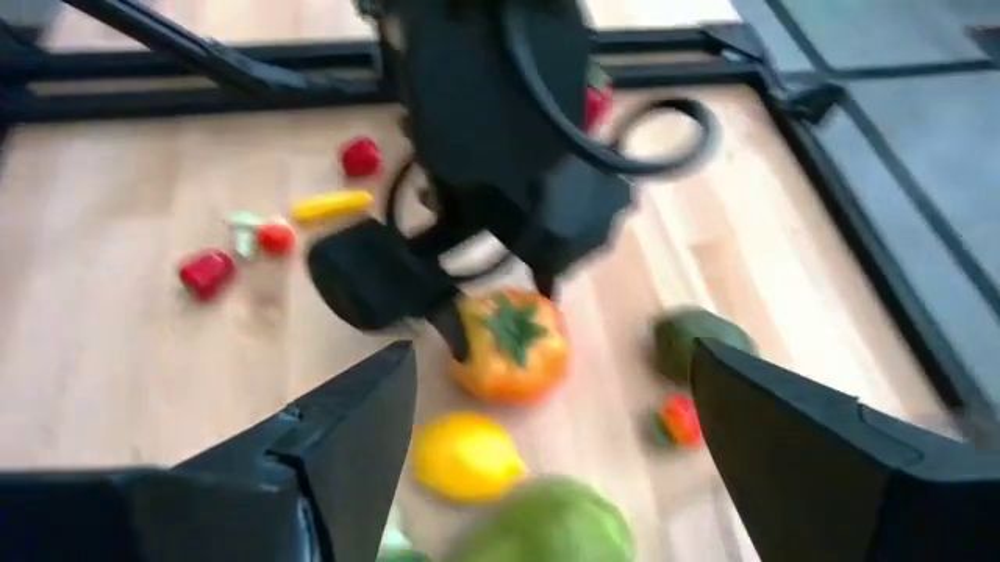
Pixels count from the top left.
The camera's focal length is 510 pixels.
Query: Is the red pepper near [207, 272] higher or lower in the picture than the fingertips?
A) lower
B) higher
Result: B)
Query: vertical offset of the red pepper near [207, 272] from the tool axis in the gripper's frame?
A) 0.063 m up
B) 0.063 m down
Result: B)
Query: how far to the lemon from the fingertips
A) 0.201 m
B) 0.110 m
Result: A)
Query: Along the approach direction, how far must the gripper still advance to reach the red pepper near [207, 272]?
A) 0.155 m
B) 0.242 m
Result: B)
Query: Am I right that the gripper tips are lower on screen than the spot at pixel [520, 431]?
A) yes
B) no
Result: B)
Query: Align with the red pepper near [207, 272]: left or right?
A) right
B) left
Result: B)
